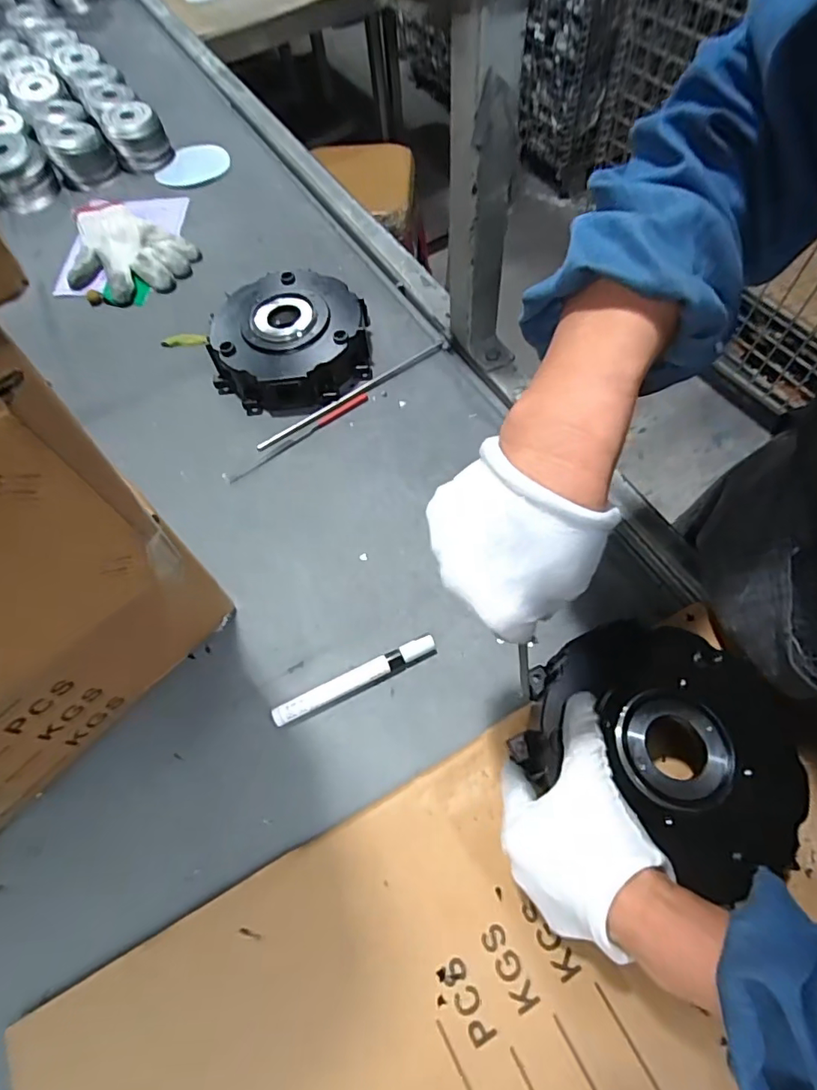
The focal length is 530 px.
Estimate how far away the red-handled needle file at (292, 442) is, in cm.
58.2
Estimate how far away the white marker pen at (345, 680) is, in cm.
44.5
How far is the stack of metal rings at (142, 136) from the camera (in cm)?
82.0
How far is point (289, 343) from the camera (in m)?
0.581
